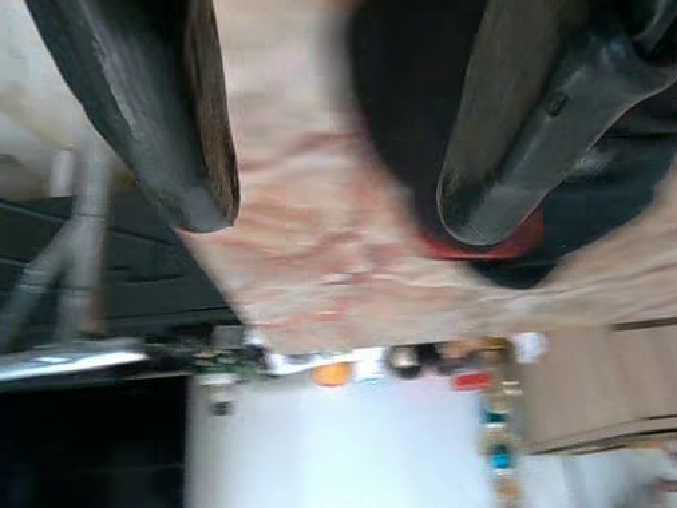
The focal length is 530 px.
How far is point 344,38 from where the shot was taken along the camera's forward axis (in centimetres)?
19.6

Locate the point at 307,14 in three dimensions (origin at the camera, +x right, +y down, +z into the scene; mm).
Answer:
(-11, -84, 185)

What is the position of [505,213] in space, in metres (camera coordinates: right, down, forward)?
(0.027, -0.007, 0.087)

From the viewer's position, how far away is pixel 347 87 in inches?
8.70

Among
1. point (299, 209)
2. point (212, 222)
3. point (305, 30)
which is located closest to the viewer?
point (212, 222)

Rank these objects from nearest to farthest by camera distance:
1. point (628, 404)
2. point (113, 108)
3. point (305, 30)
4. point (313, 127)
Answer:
point (113, 108)
point (305, 30)
point (313, 127)
point (628, 404)

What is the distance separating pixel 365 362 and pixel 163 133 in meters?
1.362

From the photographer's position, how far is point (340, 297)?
512mm

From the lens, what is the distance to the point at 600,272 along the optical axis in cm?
52.8

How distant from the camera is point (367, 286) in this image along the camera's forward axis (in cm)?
48.9

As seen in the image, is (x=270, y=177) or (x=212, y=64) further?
(x=270, y=177)

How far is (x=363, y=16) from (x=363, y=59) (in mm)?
20

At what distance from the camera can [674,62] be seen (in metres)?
0.061

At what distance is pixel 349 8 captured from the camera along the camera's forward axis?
184 millimetres

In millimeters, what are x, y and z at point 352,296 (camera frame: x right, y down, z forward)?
(13, 40, 511)

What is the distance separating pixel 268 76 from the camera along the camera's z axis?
21.3cm

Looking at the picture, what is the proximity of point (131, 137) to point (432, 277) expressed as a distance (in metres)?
0.433

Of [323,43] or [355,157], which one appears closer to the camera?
[323,43]

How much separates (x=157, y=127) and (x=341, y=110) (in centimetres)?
18.1

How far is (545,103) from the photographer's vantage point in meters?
0.064

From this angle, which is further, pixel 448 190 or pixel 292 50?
pixel 292 50

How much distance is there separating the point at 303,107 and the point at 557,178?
173mm

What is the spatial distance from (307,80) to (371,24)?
3.8 cm
